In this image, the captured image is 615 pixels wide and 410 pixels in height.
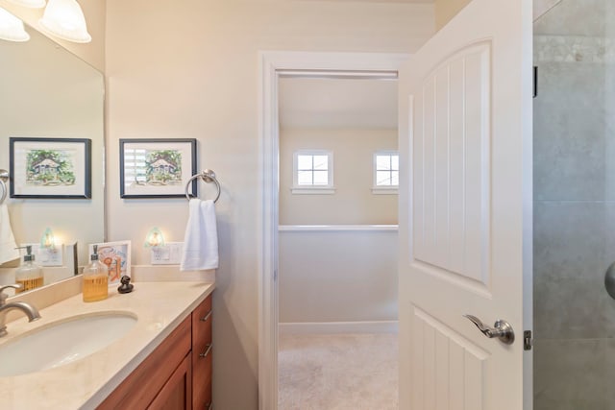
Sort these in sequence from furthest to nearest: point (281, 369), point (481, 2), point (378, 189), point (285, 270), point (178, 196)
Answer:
point (378, 189)
point (285, 270)
point (281, 369)
point (178, 196)
point (481, 2)

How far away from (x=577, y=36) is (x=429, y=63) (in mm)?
474

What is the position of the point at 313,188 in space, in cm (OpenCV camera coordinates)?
(9, -24, 399)

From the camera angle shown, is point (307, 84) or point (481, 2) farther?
point (307, 84)

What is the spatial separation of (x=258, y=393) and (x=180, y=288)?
71cm

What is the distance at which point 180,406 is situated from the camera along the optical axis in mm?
1051

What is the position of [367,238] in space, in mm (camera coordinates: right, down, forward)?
(587, 329, 2623)

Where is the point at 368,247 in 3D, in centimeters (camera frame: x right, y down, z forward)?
(60, 41, 262)

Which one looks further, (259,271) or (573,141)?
(259,271)

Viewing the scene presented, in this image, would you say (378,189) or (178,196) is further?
(378,189)

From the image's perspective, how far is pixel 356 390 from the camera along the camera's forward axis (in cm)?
184

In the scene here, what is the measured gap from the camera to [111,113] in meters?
1.41

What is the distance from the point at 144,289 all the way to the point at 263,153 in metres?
0.89

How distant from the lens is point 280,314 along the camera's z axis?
2553 mm

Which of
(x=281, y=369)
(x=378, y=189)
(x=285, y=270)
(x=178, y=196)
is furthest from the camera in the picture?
(x=378, y=189)

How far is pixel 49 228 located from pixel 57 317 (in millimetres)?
375

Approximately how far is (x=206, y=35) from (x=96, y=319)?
1424mm

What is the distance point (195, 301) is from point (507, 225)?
3.90 ft

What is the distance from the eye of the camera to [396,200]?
13.2 ft

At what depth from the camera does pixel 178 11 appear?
1420 millimetres

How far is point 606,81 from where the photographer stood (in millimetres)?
937

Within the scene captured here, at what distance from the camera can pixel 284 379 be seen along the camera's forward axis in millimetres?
1931

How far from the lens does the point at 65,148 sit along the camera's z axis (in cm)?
119
